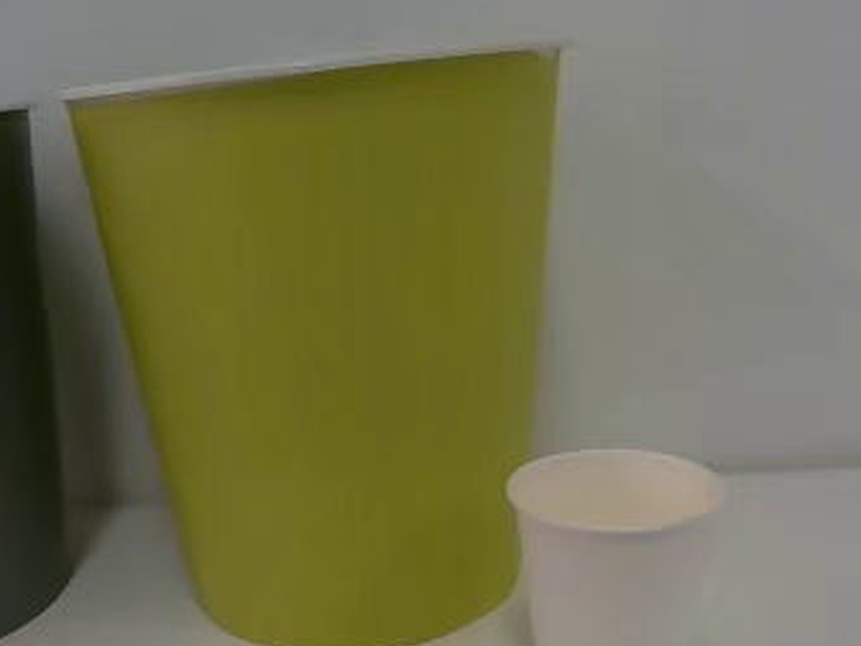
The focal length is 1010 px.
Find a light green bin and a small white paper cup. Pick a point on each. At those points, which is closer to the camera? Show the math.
Light green bin: pixel (333, 338), depth ≈ 36.2 cm
Small white paper cup: pixel (614, 570), depth ≈ 32.4 cm
Comparison: 32.4 < 36.2
Answer: small white paper cup
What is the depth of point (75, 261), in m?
0.542
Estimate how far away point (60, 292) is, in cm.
55.1
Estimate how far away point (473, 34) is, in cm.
47.9
